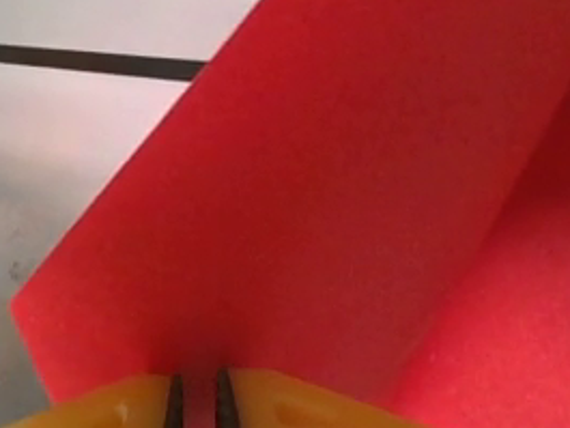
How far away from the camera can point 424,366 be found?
0.12m

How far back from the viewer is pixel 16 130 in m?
0.18

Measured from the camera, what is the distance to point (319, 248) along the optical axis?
97 mm

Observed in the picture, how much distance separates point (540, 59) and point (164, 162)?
0.152 ft

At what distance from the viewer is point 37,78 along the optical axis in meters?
0.17

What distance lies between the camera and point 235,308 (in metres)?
0.10

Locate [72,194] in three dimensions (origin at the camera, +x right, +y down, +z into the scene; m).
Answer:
(-0.044, -0.004, 0.172)

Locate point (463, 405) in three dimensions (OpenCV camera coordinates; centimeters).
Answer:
(2.4, 2.6, 12.4)

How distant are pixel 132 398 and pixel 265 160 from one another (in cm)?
2.8

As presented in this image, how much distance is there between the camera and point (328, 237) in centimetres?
9.7

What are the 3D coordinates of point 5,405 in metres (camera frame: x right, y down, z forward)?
(-0.066, 0.045, 0.202)

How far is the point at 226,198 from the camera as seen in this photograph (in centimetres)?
9.3

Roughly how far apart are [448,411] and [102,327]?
0.05 metres

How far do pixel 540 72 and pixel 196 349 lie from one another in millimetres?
52

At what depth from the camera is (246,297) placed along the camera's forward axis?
0.10 meters

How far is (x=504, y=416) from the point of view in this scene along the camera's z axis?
12.2 centimetres
